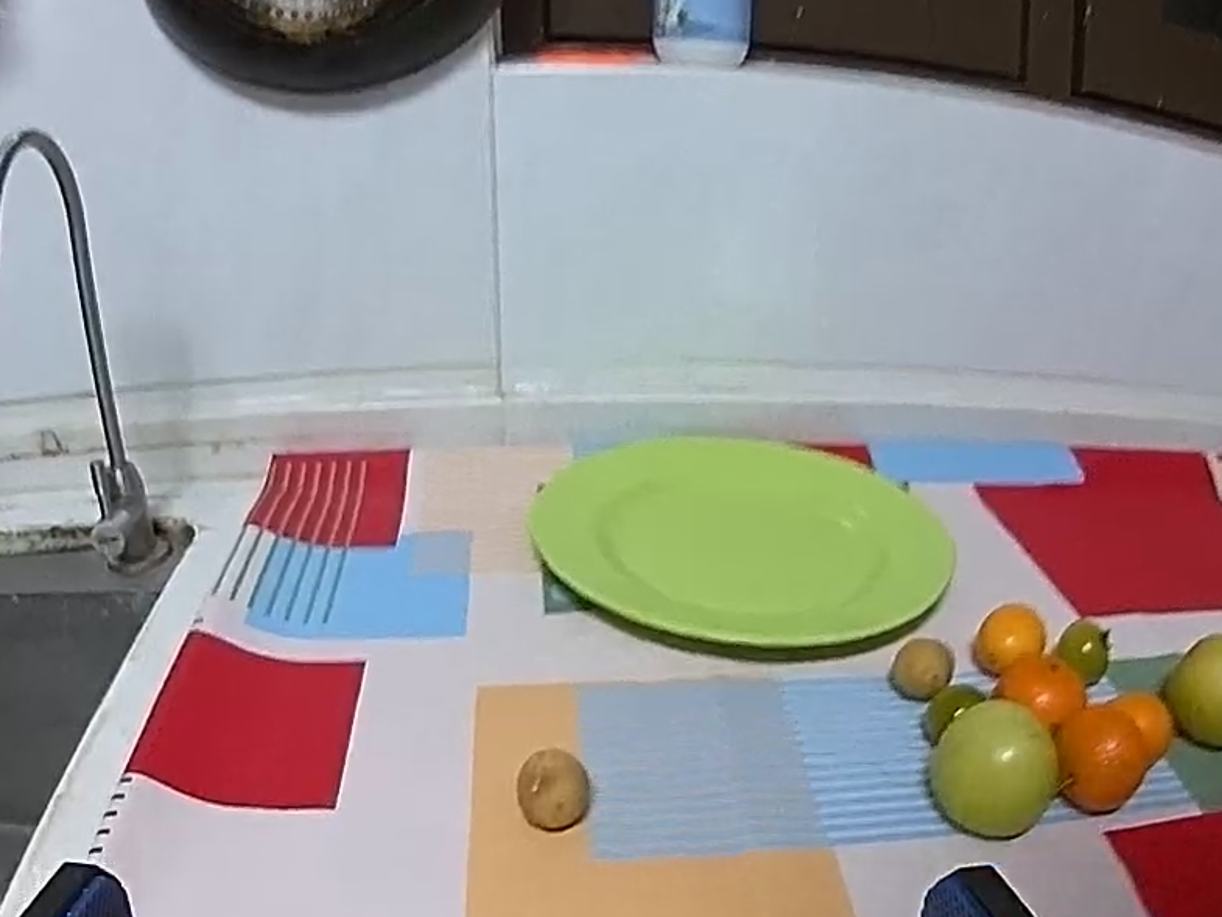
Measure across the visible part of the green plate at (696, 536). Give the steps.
True size: about 21.8 cm
Edges: (530, 522), (953, 563)
Apparent size = sqrt((953 - 530)^2 + (563 - 522)^2) = 425 px
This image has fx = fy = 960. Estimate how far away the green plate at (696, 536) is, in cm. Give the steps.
Depth = focal length * true size / apparent size = 960 * 21.8 / 425 = 49.2 cm
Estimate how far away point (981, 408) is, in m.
0.577
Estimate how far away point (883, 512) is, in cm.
50.2
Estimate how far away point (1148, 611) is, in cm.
43.8
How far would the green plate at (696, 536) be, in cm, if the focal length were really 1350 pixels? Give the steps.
Depth = focal length * true size / apparent size = 1350 * 21.8 / 425 = 69.2 cm
